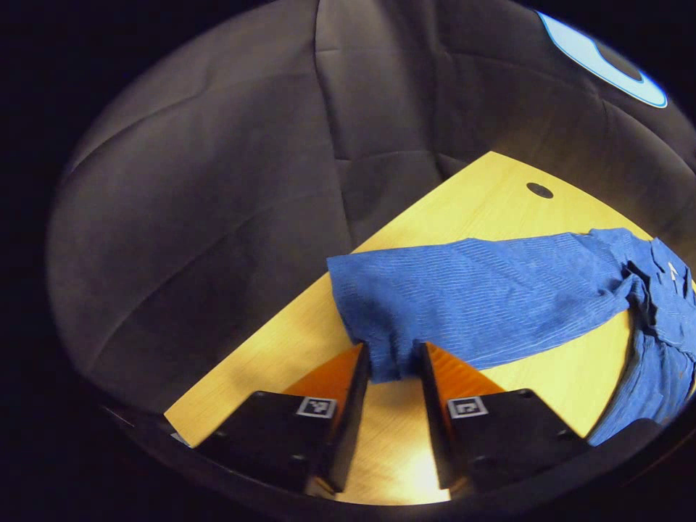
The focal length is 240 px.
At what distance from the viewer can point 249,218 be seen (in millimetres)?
435

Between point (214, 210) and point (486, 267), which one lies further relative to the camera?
point (214, 210)

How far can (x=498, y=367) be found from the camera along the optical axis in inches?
4.97

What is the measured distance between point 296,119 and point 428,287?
41.4cm

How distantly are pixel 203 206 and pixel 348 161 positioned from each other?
32.0 cm

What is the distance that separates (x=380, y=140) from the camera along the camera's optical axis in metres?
0.452

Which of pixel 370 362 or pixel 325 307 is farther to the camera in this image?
pixel 325 307

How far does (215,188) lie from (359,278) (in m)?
0.354

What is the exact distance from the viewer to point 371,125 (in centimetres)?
42.2

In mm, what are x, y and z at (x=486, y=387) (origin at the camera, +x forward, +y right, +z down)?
(72, 56, 63)

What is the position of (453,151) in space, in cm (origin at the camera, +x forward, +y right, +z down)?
(42.7, 22.3, -28.4)

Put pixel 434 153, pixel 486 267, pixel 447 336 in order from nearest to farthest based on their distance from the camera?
pixel 447 336 < pixel 486 267 < pixel 434 153

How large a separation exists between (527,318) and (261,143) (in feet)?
1.593

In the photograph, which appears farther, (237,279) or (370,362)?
(237,279)

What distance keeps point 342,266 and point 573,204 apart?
420 millimetres

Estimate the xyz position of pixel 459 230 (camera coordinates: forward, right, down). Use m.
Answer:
(0.234, 0.122, -0.039)

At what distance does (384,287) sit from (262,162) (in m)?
0.367

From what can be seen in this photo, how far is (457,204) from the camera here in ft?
0.874

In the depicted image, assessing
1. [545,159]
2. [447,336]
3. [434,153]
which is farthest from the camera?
[434,153]

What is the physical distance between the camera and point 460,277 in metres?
0.181

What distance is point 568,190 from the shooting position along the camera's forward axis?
0.905ft

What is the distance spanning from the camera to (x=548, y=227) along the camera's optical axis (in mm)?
224

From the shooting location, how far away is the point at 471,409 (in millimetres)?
56
